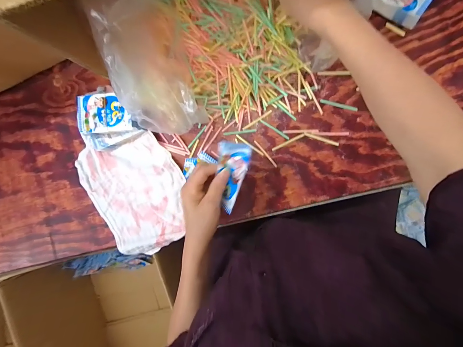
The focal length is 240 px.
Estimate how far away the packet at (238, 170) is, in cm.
34.9
